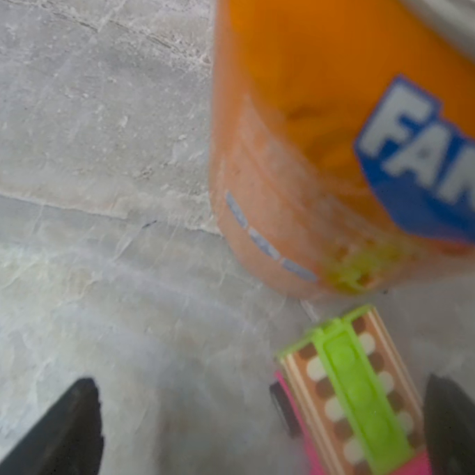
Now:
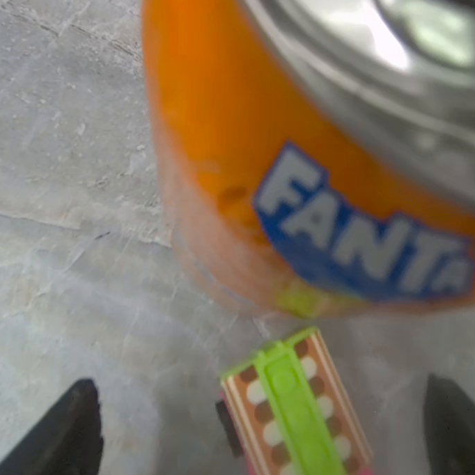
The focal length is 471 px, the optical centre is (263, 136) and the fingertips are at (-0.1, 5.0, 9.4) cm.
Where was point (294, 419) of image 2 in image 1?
[355, 394]
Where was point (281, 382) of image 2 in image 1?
[340, 358]
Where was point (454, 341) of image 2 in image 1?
out of view
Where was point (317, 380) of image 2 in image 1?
[377, 356]
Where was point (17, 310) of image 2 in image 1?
[70, 298]
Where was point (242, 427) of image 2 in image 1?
[304, 404]
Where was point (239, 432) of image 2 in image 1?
[300, 410]
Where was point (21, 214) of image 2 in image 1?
[70, 205]
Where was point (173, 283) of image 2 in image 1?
[220, 270]
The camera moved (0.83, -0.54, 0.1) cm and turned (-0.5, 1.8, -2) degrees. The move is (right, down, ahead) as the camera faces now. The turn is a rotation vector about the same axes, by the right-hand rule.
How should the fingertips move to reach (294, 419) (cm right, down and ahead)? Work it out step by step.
Same point in image 1: (355, 394)
Lens distortion: small
Corrected for the turn = (355, 394) rotated by (0.5, -1.8, 2) degrees = (330, 390)
Parallax in x = 330 - 294 = 36 px
Pixels from centre = 330 - 263 = 67 px
Depth = (focal length * move right - pixels from centre * move ahead) / parallax = (471 * 0.83 - 67 * 0.1) / 36 = (390.93 - 6.7) / 36 = 384.23 / 36 = 10.7 cm
Right of the camera ~ 0.7 cm
Down from the camera ~ 6.0 cm
From the fingertips = (right, down, depth) - fingertips = (0.7, 6.0, 10.7) - (-0.1, 5.0, 9.4) = (0.8, 1.0, 1.3) cm
Between the fingers? maybe
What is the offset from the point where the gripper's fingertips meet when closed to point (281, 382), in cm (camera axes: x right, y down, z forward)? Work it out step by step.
Same point in image 1: (340, 358)
Lens distortion: small
Corrected for the turn = (340, 358) rotated by (0.5, -1.8, 2) degrees = (317, 354)
Parallax in x = 317 - 281 = 36 px
Pixels from centre = 317 - 263 = 54 px
Depth = (focal length * move right - pixels from centre * move ahead) / parallax = (471 * 0.83 - 54 * 0.1) / 36 = (390.93 - 5.4) / 36 = 385.53 / 36 = 10.7 cm
Right of the camera ~ 0.4 cm
Down from the camera ~ 5.2 cm
From the fingertips = (right, down, depth) - fingertips = (0.4, 5.2, 10.7) - (-0.1, 5.0, 9.4) = (0.5, 0.2, 1.3) cm
Between the fingers? maybe
